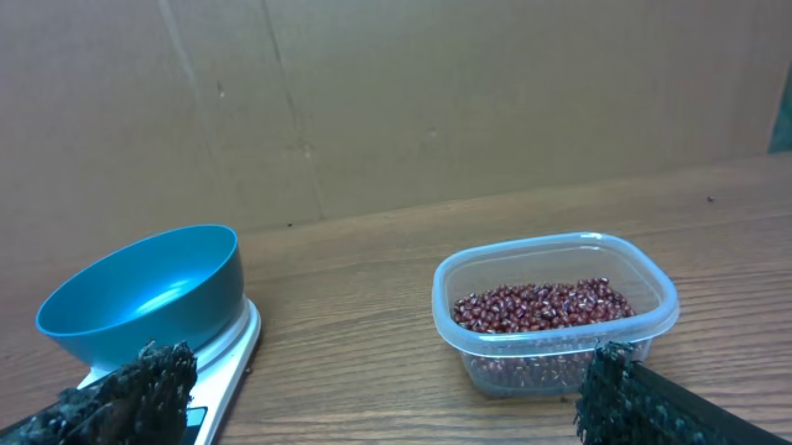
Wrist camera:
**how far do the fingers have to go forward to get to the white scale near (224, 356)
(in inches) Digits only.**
7.9

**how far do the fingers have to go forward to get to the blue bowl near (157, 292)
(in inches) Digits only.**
11.2

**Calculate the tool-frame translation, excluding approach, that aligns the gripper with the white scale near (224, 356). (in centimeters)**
left: 15.1, down: 18.7

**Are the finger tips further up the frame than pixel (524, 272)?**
no

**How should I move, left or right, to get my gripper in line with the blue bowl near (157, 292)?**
left

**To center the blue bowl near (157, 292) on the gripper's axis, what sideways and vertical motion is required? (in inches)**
left: 10.0, down: 7.0

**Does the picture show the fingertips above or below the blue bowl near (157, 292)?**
below

